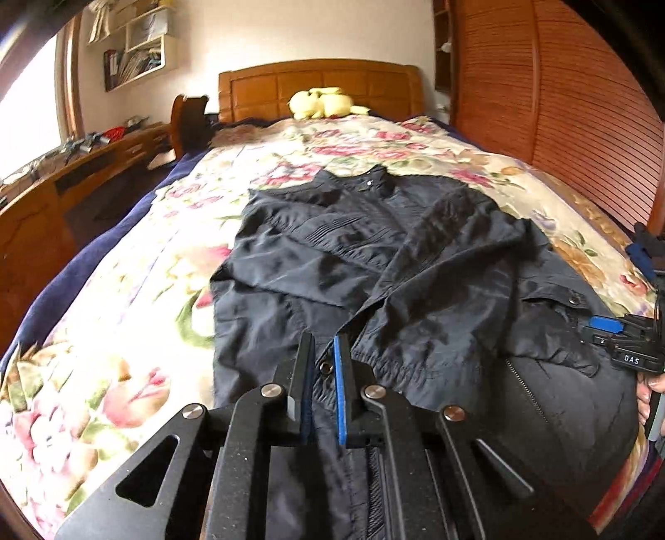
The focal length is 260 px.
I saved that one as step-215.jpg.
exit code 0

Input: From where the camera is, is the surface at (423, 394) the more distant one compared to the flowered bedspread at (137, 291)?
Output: Nope
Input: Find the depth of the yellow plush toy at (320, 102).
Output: Its depth is about 124.0 cm.
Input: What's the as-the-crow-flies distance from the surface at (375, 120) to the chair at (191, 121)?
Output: About 100.6 cm apart.
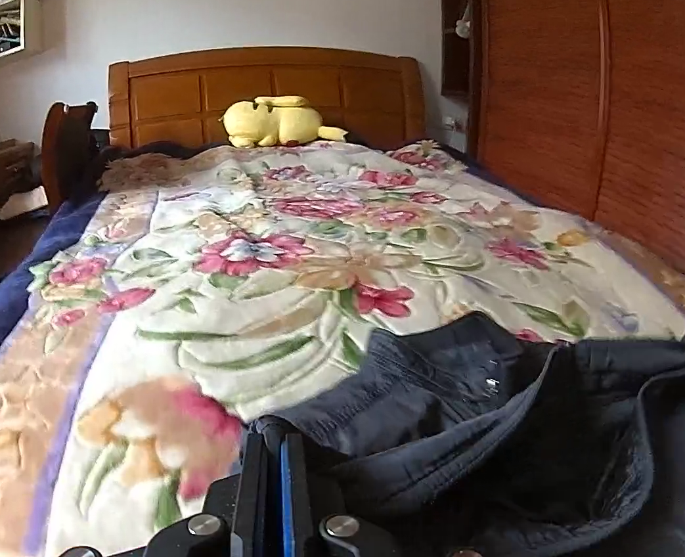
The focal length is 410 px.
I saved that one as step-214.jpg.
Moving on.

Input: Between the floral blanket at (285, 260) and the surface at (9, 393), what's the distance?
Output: roughly 45.8 cm
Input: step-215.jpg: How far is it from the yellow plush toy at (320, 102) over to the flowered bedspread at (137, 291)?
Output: approx 143.5 cm
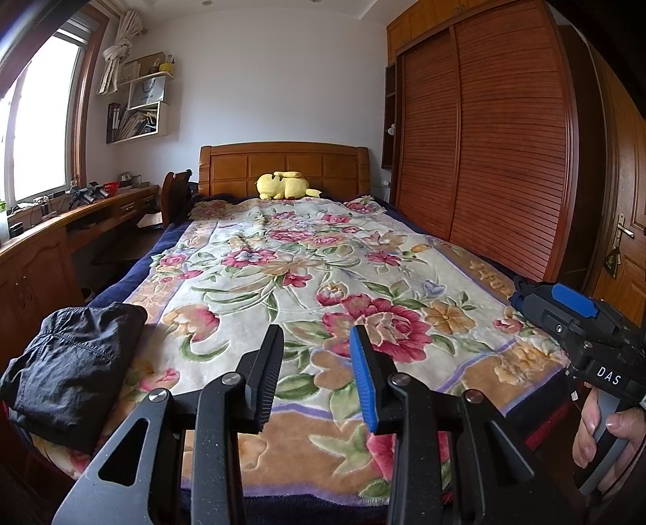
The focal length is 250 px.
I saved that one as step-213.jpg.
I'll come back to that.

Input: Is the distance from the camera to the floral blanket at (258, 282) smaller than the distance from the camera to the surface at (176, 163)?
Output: Yep
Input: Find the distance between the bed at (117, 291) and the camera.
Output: Close to 60.6 cm.
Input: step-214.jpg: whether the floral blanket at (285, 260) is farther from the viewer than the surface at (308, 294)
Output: Yep
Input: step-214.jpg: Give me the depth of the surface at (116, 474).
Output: It's about 26.1 cm away.
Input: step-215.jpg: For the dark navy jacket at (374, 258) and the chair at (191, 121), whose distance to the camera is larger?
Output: The chair is further.
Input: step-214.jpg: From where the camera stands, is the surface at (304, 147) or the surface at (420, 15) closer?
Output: The surface at (304, 147) is closer to the camera.
